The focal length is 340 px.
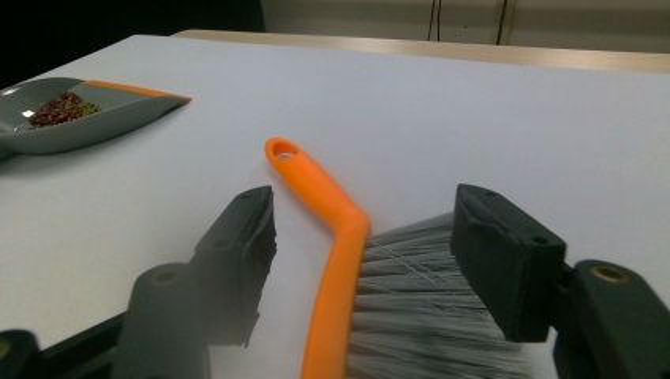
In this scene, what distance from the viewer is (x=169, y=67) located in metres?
0.434

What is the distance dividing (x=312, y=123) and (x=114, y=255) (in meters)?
0.165

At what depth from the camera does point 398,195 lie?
0.206 meters

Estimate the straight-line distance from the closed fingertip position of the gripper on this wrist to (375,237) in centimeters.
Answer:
7.4

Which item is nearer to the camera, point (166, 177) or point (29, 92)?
point (166, 177)

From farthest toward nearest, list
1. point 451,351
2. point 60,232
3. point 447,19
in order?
point 447,19 → point 60,232 → point 451,351

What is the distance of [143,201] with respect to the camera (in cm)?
23.2

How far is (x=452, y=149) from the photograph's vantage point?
23.4 cm

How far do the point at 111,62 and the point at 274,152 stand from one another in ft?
1.307

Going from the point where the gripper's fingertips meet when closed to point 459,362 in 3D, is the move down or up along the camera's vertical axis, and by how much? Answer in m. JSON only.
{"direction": "down", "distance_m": 0.051}

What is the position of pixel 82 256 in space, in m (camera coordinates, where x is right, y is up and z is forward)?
(-0.147, -0.040, 0.199)

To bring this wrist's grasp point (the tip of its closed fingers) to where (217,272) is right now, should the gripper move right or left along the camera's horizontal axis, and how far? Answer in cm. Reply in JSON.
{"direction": "left", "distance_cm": 3.2}

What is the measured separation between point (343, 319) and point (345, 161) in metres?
0.120

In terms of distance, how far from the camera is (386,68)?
34.8 centimetres

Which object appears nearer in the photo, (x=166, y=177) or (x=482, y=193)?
(x=482, y=193)

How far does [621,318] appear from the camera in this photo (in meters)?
0.053

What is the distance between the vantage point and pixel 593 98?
0.259 metres

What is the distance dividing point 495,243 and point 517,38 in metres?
1.443

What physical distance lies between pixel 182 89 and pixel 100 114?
10.2 centimetres

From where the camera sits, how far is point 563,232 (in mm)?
171

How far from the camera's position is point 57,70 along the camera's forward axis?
48.6cm

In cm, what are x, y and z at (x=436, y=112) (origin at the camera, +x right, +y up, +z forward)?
(8.1, 6.0, 27.2)

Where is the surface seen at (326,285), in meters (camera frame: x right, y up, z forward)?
(-0.004, -0.044, 0.156)

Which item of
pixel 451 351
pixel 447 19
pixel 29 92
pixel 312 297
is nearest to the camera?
pixel 451 351

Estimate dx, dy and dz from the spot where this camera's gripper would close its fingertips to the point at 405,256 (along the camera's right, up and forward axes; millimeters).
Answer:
(26, -27, 57)

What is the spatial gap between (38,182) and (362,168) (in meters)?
0.254

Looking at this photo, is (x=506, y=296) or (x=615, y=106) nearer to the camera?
(x=506, y=296)
